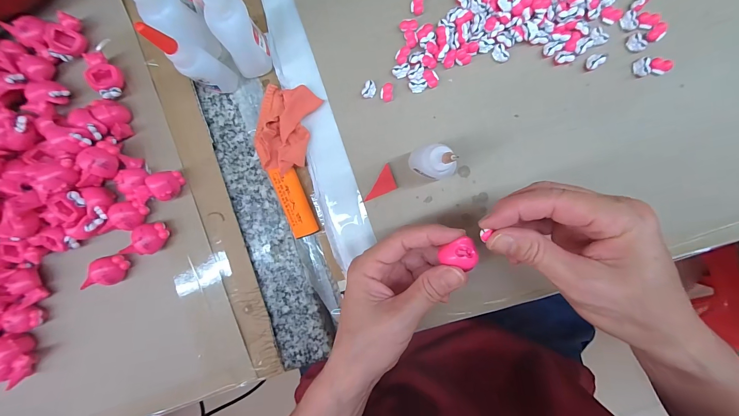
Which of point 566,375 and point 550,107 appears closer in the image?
point 550,107

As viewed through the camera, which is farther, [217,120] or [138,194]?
[217,120]

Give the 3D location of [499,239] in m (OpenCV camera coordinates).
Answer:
(0.076, 0.019, 0.187)

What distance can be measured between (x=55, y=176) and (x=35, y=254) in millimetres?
85

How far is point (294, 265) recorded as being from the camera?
28.7 centimetres

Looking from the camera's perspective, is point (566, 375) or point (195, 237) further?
point (566, 375)

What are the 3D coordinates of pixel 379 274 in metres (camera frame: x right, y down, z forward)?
(0.007, 0.047, 0.226)

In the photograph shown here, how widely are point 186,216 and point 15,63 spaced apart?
18.4 cm

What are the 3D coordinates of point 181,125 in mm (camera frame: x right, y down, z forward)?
(-165, -72, 281)

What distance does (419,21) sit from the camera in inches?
10.42

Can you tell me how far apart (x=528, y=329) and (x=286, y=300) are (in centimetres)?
28.9

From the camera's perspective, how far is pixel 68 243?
0.27 m

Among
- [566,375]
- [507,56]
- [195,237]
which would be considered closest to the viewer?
[507,56]

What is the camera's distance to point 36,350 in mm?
289

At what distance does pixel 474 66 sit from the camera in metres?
0.26

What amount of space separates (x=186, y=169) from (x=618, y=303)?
32.4cm

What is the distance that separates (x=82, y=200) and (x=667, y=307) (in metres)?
0.41

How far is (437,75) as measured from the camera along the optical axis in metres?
0.26

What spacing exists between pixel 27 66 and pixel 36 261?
6.50 inches

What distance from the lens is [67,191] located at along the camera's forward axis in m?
0.26

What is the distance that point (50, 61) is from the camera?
0.27 meters

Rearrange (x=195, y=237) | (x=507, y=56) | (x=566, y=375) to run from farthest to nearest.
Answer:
(x=566, y=375) > (x=195, y=237) > (x=507, y=56)

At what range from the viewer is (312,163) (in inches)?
10.81
